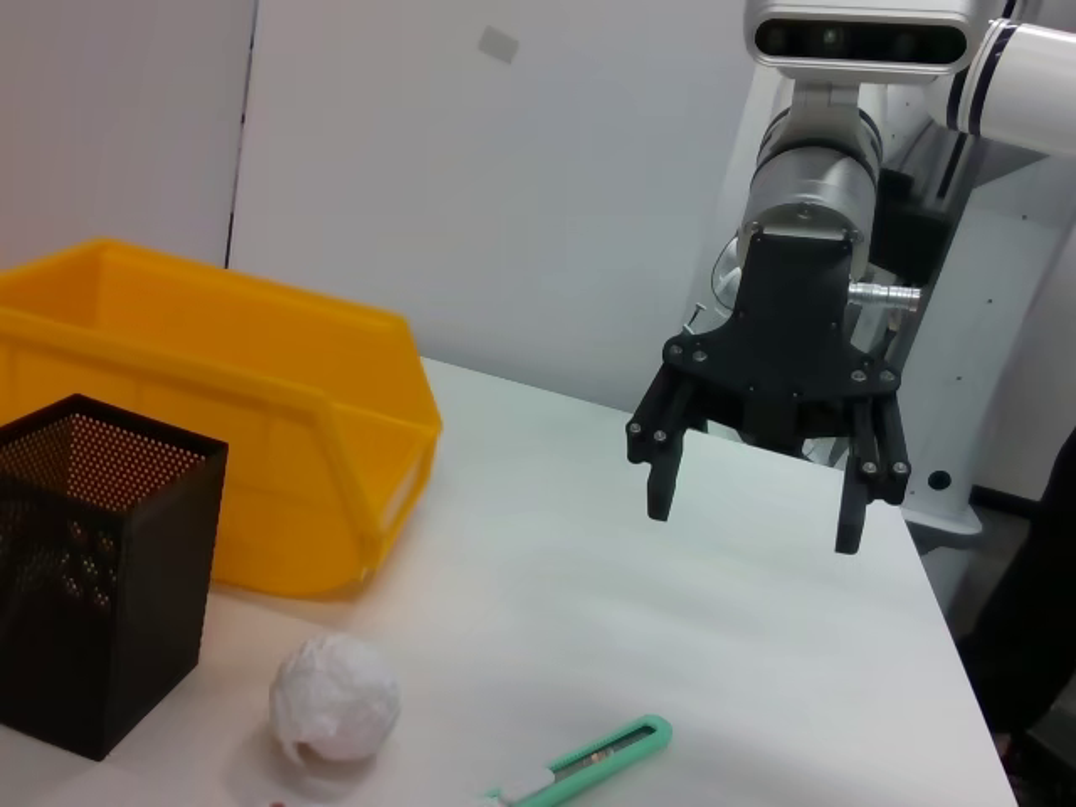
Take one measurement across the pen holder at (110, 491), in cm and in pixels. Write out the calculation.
Real size ≈ 13.4 cm
Edges: (70, 750), (118, 409)
Size in the image = sqrt((118 - 70)^2 + (750 - 409)^2) = 344 px
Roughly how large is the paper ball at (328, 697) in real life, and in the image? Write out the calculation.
Real size ≈ 5.0 cm
Edges: (272, 700), (400, 695)
Size in the image = sqrt((400 - 272)^2 + (700 - 695)^2) = 128 px
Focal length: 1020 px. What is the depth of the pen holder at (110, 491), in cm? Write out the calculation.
Distance = focal length * real size / size in the image = 1020 * 13.4 / 344 = 39.7 cm
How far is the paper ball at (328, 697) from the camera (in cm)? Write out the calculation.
Distance = focal length * real size / size in the image = 1020 * 5.0 / 128 = 39.8 cm
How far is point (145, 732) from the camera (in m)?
0.412
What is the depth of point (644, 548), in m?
0.651
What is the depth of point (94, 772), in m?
0.388
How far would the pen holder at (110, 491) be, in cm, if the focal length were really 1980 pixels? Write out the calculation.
Distance = focal length * real size / size in the image = 1980 * 13.4 / 344 = 77.1 cm
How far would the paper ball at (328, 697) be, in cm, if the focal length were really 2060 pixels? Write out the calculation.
Distance = focal length * real size / size in the image = 2060 * 5.0 / 128 = 80.5 cm
